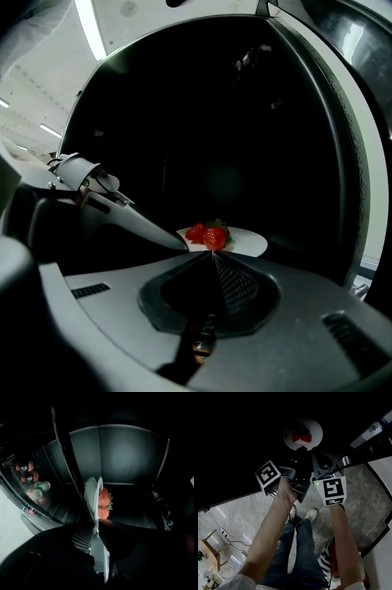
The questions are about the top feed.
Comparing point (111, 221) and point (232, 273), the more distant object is point (111, 221).
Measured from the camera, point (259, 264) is 67 mm away.
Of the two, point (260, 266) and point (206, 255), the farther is point (206, 255).
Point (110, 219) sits 104 mm from the camera.
